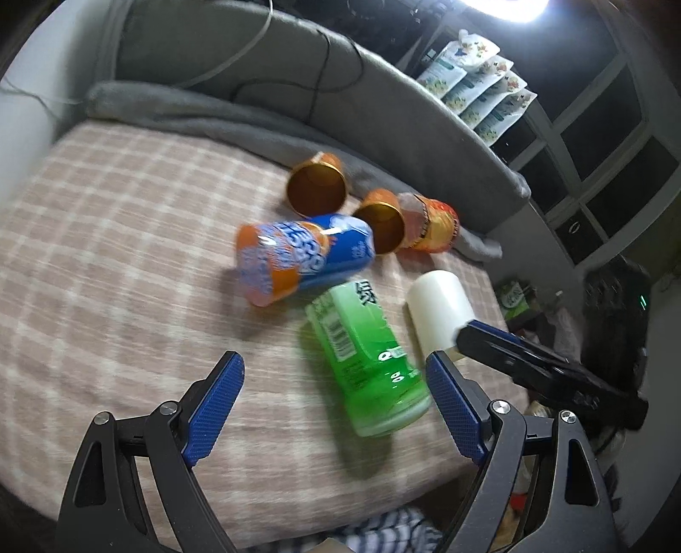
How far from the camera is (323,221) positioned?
0.226 meters

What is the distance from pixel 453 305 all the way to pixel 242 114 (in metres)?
0.359

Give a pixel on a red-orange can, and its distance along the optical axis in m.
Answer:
(438, 226), 0.338 m

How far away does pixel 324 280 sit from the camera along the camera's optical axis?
0.228 m

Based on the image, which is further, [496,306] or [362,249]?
[496,306]

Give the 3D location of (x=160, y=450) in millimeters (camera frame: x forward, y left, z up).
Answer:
(49, 49, -47)

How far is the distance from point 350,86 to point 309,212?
0.640 ft

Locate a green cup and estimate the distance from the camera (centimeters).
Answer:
(366, 357), 18.0 centimeters

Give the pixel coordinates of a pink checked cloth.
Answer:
[107, 238]

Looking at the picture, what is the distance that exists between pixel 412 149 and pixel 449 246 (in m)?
0.171

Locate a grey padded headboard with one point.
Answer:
(255, 55)

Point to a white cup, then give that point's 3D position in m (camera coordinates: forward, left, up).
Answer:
[441, 310], at (0.260, -0.111, -0.029)

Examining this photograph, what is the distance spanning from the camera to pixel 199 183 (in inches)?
9.73

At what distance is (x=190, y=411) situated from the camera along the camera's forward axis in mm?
69

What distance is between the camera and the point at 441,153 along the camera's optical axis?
1.255 ft

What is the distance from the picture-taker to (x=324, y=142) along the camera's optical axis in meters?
0.349

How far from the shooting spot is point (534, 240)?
1.860ft

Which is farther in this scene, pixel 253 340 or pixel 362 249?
pixel 362 249

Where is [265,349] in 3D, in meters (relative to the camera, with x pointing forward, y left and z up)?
(0.199, 0.056, -0.053)

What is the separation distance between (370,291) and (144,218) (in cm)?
21.7

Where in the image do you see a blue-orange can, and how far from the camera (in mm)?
[298,259], 191 mm

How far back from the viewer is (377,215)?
305mm

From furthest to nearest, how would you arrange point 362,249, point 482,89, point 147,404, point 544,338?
point 544,338 > point 482,89 > point 362,249 > point 147,404
